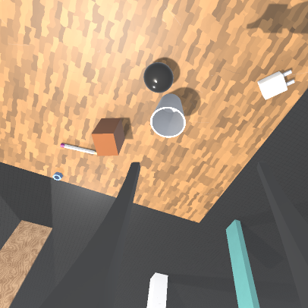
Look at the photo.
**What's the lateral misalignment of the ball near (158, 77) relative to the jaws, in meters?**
Just about 0.057 meters left.

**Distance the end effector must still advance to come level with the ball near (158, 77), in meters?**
The ball near (158, 77) is 0.281 meters ahead.

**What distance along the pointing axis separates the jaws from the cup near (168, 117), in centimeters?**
31.2 centimeters more.

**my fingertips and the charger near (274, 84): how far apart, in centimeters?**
35.7 centimeters in a straight line.

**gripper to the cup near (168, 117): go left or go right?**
Left!

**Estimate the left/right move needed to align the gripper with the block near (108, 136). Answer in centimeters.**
Looks like 16.5 centimeters left.

